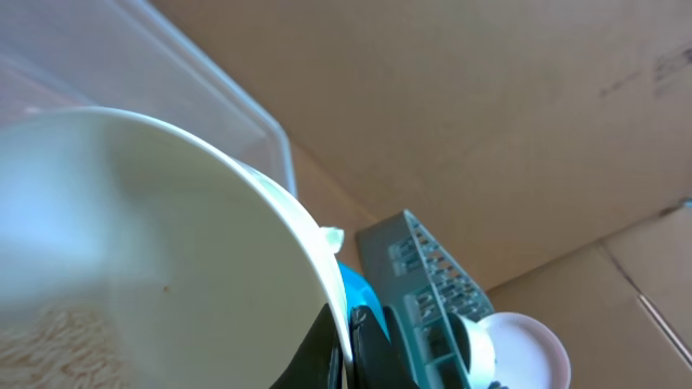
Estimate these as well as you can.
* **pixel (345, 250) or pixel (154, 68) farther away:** pixel (345, 250)
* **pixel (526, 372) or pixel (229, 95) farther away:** pixel (526, 372)
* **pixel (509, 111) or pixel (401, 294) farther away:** pixel (509, 111)
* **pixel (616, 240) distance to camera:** 1.120 metres
